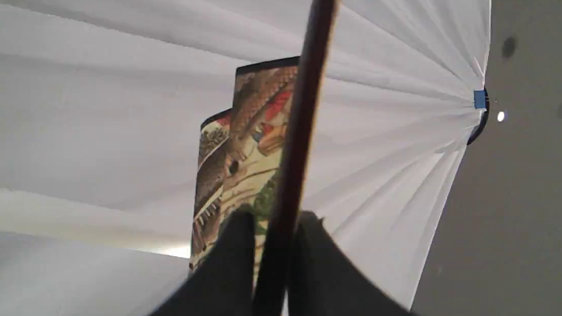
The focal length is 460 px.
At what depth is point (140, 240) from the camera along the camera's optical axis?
34.8 cm

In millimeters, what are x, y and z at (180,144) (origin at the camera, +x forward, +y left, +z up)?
(1215, 261, 35)

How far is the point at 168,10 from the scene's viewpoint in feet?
3.80

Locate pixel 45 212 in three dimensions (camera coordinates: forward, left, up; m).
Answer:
(0.344, 0.174, -0.040)

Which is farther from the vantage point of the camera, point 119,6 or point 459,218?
point 459,218

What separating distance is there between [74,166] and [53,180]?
2.42 inches

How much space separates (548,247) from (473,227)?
39.6cm

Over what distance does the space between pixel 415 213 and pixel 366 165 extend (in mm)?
214

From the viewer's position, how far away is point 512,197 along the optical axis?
7.286ft

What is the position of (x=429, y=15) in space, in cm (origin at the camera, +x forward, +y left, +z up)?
(130.1, -41.1, 39.4)

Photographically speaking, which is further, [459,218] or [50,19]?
[459,218]

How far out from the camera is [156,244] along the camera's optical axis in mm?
350

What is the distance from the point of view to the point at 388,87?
1309mm

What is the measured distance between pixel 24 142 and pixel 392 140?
96.7 cm

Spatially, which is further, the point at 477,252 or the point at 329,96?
the point at 477,252

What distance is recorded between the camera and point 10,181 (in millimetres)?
1144

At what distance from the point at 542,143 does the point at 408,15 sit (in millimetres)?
1315

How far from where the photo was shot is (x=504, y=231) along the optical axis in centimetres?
223.2

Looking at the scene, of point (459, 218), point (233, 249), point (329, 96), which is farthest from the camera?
point (459, 218)

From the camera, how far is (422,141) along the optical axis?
1358 millimetres

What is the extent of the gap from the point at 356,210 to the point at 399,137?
24.3 cm

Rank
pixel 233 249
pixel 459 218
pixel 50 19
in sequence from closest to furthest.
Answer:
pixel 233 249 < pixel 50 19 < pixel 459 218

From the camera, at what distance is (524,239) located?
2.25 metres
